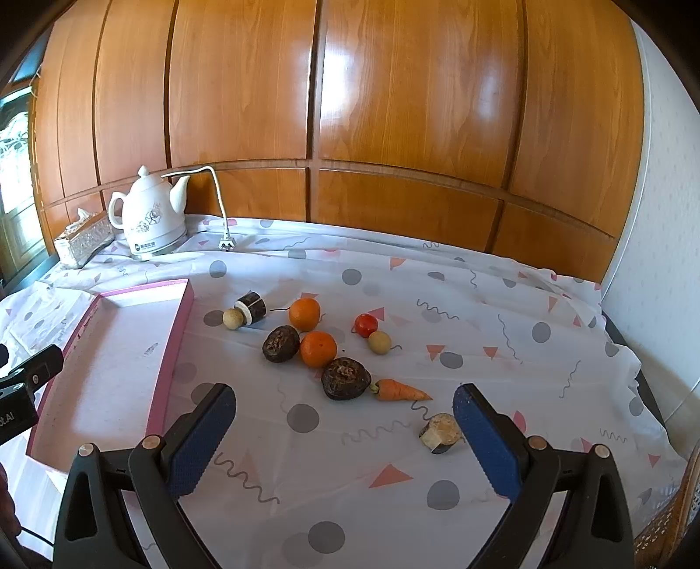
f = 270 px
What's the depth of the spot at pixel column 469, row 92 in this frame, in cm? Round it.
Estimated at 33 cm.
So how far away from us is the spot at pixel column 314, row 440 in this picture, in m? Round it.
Maybe 0.21 m.
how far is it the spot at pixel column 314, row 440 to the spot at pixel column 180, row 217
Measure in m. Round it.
I'd say 0.53 m.
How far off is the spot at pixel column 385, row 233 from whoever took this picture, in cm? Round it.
Roughly 52 cm from the viewpoint.
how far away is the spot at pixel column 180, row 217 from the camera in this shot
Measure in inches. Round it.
19 in, roughly.
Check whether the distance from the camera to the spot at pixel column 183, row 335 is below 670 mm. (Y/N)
Y
